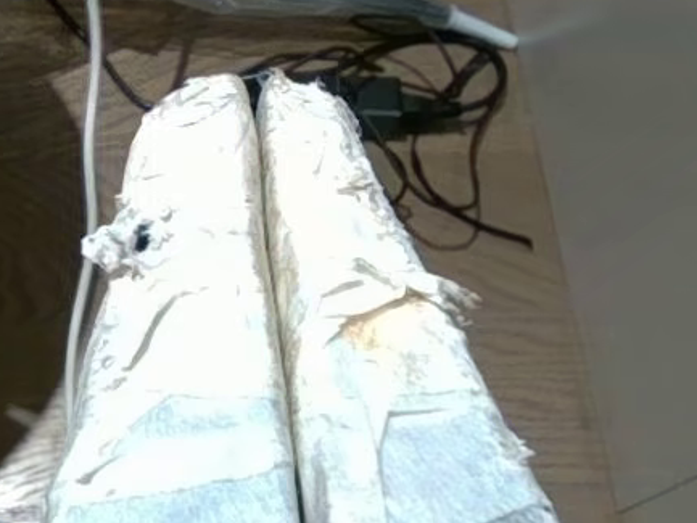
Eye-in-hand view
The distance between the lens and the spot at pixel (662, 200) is 26.5 inches.
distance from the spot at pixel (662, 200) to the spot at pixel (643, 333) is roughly 3.7 inches
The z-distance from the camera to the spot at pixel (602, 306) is 30.6 inches.
